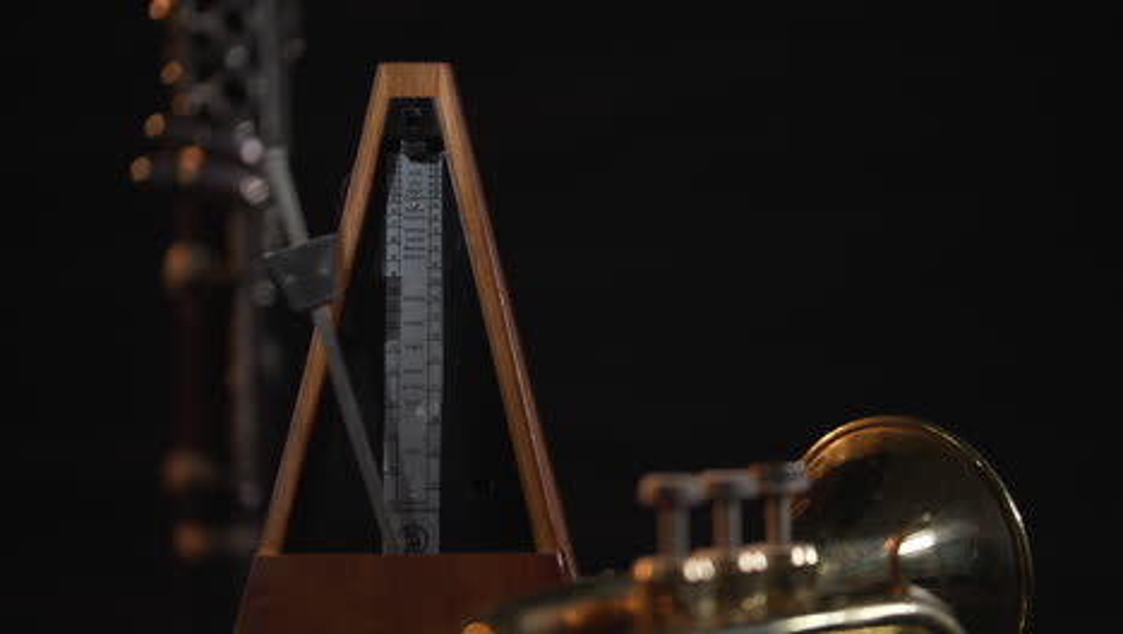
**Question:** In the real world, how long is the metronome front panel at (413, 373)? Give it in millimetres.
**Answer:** 155 millimeters

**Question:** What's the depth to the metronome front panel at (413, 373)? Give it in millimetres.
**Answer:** 856 millimeters

